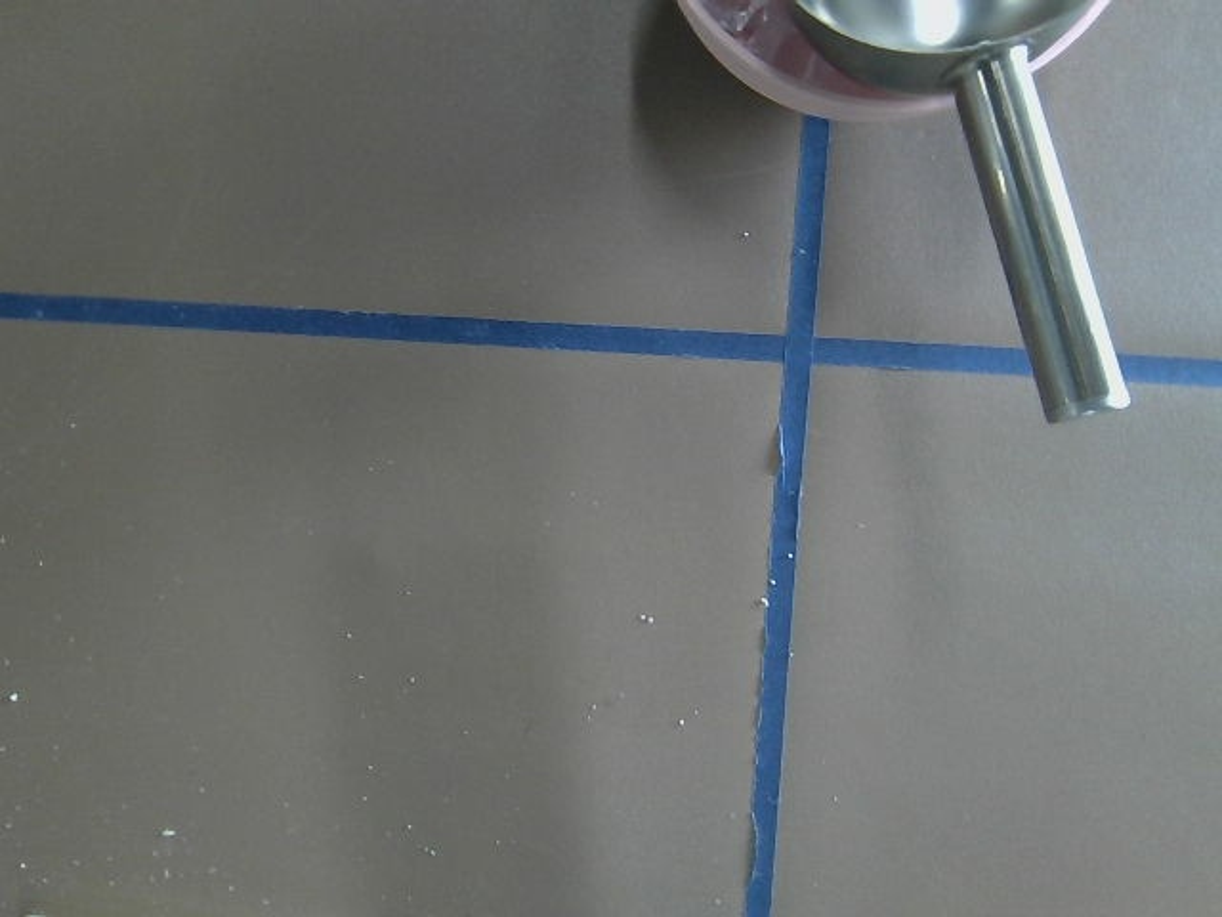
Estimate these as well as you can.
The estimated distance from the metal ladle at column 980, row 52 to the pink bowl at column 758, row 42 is 67 mm.
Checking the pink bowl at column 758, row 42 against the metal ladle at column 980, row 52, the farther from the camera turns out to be the pink bowl.
